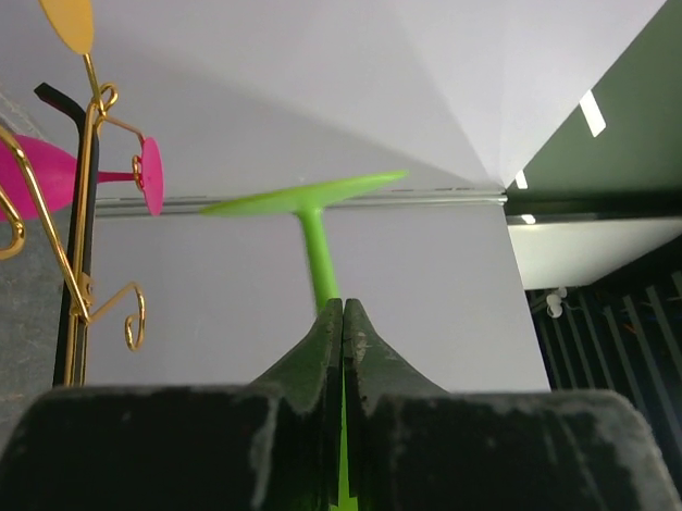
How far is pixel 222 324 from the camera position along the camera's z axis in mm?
842

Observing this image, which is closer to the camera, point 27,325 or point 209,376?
point 27,325

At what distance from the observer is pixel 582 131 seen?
43.50 inches

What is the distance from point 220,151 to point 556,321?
2.35 m

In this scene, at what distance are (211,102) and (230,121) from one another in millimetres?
50

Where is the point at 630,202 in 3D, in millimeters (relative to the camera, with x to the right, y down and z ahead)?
(1034, -189, 1483)

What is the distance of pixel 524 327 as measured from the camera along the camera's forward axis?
0.91 metres

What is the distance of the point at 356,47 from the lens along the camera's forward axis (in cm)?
58.7

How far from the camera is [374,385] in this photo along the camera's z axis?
3.05 inches

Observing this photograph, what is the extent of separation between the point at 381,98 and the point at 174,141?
1.187 feet

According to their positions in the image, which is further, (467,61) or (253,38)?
(467,61)

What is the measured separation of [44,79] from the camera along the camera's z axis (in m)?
0.58

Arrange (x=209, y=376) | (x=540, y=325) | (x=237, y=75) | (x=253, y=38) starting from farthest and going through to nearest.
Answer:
1. (x=540, y=325)
2. (x=209, y=376)
3. (x=237, y=75)
4. (x=253, y=38)

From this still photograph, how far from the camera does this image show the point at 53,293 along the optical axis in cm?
73.1

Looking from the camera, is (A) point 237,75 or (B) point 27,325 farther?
(B) point 27,325

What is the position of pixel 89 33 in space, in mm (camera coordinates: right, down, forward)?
(-148, -131, 250)

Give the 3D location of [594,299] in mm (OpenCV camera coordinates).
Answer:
(1378, 240, 2266)

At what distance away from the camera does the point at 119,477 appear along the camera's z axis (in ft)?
0.10

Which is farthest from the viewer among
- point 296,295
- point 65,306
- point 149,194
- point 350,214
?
point 350,214

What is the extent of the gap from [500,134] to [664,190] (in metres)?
1.06

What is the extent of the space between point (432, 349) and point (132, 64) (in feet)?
2.35

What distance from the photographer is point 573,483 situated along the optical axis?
2.9 cm

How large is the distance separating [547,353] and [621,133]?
1.78 meters
